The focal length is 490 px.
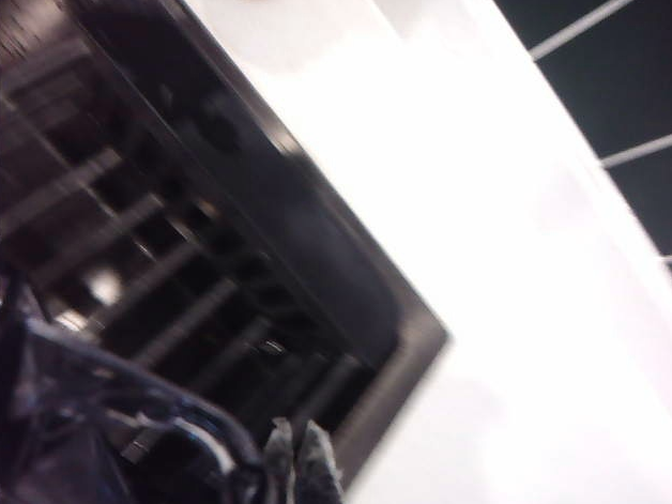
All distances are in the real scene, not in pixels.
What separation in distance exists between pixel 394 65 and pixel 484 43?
0.178 feet

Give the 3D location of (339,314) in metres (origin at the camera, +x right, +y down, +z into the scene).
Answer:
(0.002, 0.030, 0.237)

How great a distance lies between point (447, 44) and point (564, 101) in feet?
0.243

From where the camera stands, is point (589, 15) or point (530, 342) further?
point (530, 342)

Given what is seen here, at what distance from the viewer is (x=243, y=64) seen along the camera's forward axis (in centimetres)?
24.4

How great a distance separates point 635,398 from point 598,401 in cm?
4.6

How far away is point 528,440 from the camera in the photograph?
0.986ft

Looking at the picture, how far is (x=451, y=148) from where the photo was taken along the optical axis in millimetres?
310

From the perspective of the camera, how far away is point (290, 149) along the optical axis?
24.1 cm

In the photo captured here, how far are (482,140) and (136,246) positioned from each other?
218 mm

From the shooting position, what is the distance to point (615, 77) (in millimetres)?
252

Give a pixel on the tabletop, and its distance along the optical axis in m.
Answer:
(507, 316), 0.310 m

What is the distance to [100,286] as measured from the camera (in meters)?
0.245

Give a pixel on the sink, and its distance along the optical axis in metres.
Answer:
[412,349], 0.257 metres

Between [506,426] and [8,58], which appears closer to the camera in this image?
[8,58]

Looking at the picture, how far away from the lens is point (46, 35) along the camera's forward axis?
7.86 inches

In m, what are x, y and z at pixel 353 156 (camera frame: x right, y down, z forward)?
(0.010, -0.053, 0.270)

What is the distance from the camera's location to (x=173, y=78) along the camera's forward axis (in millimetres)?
216

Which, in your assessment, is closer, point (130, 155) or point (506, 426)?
point (130, 155)
